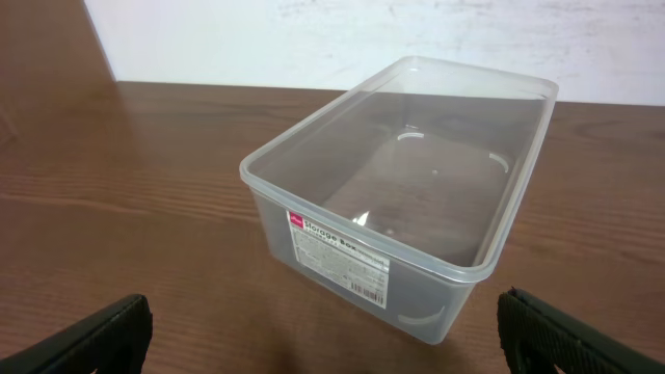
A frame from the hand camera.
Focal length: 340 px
**Question:** Relative to my fingertips, how far to the side is the container at (311, 234) in mm?
**Answer:** 16 mm left

**Question:** How far does the camera sit from the container at (311, 234) in mm?
**Answer:** 229 mm

